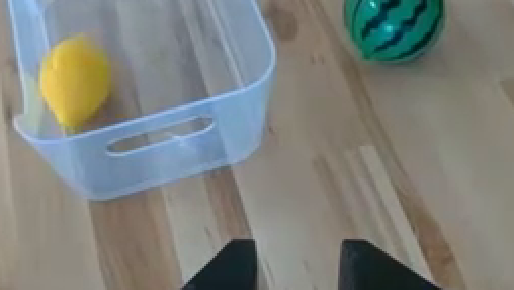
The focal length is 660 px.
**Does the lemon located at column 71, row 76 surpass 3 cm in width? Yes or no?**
yes

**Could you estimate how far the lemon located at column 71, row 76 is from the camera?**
around 39.4 cm

